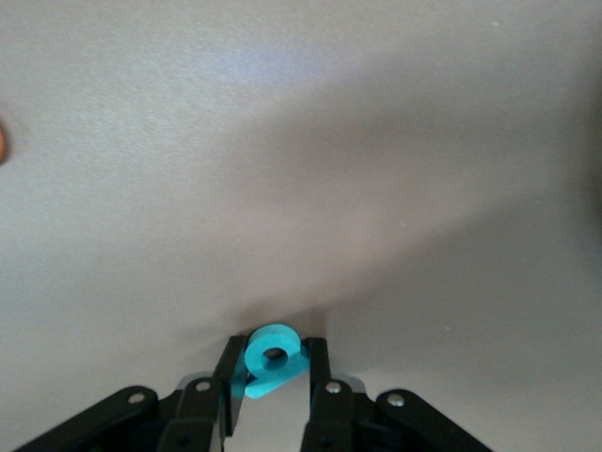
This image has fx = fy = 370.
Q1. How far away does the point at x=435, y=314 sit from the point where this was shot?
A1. 15.0 centimetres.

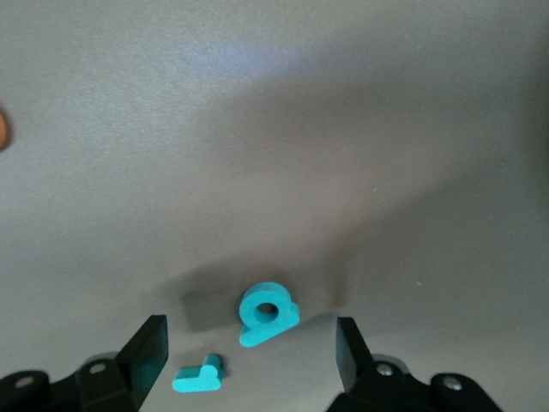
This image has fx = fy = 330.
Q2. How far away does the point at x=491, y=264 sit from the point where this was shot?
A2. 14.4 centimetres.

